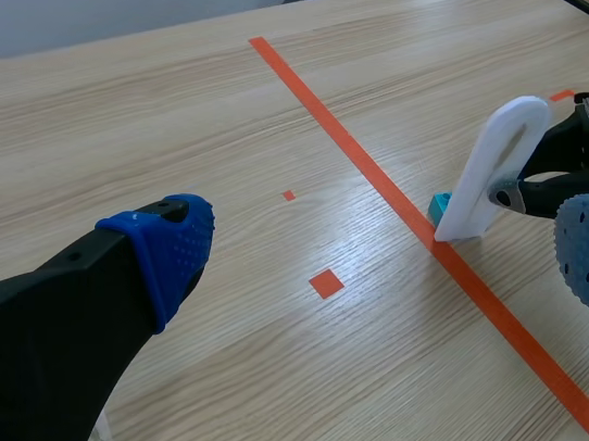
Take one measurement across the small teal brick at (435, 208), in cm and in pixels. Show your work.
Physical span ~ 2.6 cm
Endpoints: (431, 219), (443, 192)
Apparent span = sqrt((443 - 431)**2 + (219 - 192)**2) = 30 px
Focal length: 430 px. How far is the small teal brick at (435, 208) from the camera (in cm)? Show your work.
Distance = focal length * physical span / apparent span = 430 * 2.6 / 30 = 37.3 cm
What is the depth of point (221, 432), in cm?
25.4
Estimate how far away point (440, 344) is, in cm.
30.8
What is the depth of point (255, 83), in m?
0.467
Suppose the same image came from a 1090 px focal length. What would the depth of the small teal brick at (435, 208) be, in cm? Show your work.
Distance = focal length * physical span / apparent span = 1090 * 2.6 / 30 = 94.5 cm
